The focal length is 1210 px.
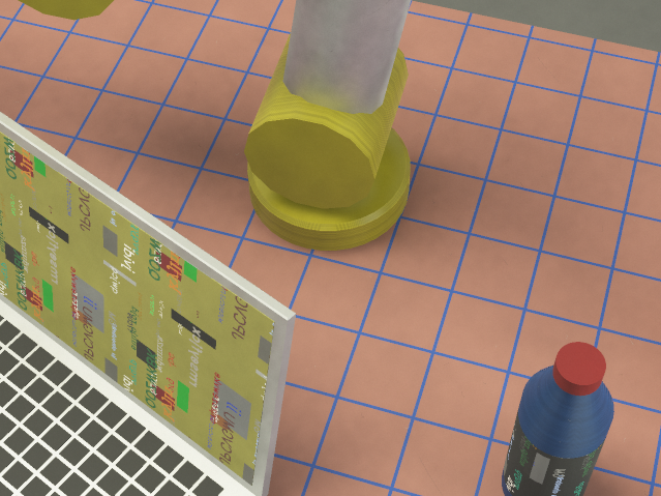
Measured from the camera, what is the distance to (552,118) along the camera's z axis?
106.9cm

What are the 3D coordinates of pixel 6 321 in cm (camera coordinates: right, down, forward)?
(-25.0, 5.7, 93.6)

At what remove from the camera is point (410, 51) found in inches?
44.03

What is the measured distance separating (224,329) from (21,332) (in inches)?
9.44

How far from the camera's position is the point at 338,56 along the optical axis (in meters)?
0.837

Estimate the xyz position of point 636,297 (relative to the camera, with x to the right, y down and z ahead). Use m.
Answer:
(0.242, 0.039, 0.960)

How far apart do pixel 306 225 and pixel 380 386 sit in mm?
143

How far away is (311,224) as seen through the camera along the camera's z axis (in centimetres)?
96.2

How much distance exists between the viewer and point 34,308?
3.009ft

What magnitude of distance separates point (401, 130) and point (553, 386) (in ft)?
1.236

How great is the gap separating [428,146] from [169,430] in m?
0.344

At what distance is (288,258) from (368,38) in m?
0.228

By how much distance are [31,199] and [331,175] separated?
0.225 metres

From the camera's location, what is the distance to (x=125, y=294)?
2.689 ft

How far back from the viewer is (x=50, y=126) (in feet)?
3.505

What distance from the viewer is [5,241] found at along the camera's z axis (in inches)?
35.06

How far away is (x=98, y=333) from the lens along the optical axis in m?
0.873

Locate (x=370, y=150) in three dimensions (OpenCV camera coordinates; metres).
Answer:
(0.030, -0.072, 0.895)
